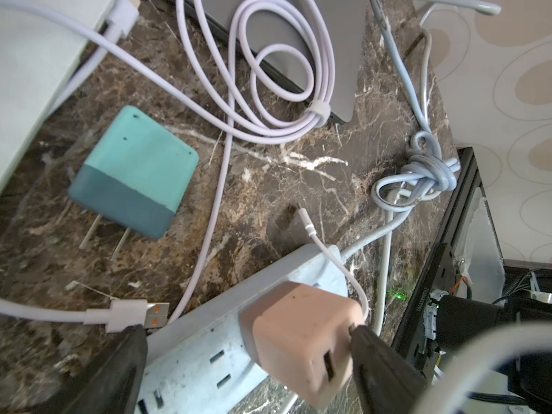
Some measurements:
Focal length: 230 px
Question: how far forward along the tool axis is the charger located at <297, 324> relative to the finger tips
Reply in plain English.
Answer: To be level with the charger located at <297, 324>, the gripper must still advance 0.8 cm.

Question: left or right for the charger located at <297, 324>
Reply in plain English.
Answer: From the hand's current position, the charger located at <297, 324> is to the right.

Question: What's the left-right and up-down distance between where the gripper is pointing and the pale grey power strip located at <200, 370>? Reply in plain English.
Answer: The horizontal and vertical correction to target the pale grey power strip located at <200, 370> is 2.1 cm to the left and 2.5 cm down.

